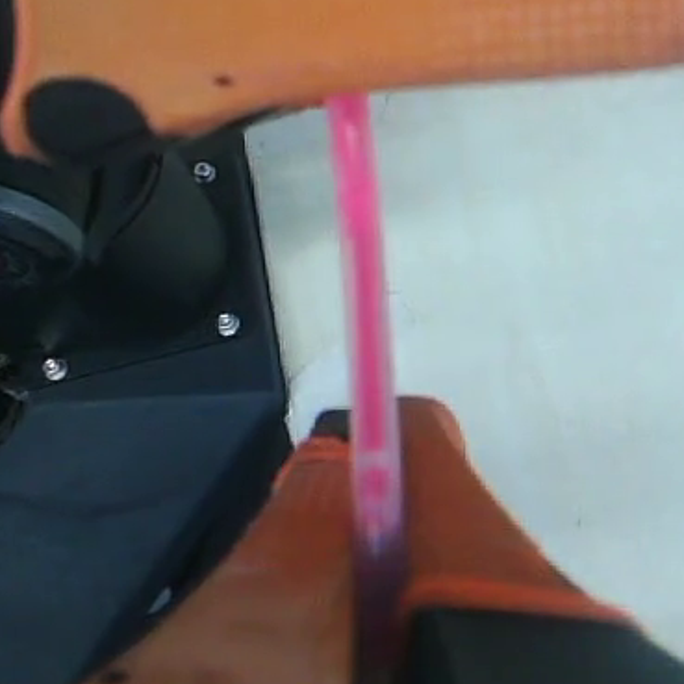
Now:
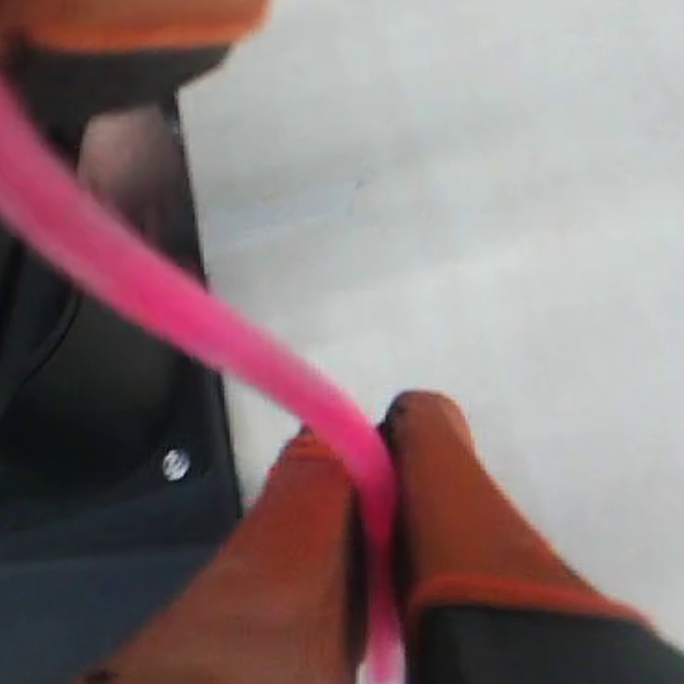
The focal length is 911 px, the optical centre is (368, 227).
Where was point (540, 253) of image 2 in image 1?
[575, 187]
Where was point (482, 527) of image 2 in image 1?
on the gripper
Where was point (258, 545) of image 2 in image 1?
on the gripper
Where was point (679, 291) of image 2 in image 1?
out of view
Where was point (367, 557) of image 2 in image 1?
on the gripper
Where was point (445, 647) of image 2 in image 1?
on the gripper
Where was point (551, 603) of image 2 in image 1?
on the gripper
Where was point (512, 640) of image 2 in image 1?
on the gripper
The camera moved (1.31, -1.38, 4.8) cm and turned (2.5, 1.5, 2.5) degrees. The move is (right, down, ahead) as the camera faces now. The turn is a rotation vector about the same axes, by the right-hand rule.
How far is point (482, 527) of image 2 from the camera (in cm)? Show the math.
Match in image 1: it moves with the camera, so can't triangulate
Depth by eye ~ 8.4 cm
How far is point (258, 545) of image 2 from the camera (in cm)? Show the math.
Match in image 1: it moves with the camera, so can't triangulate
Depth by eye ~ 8.2 cm
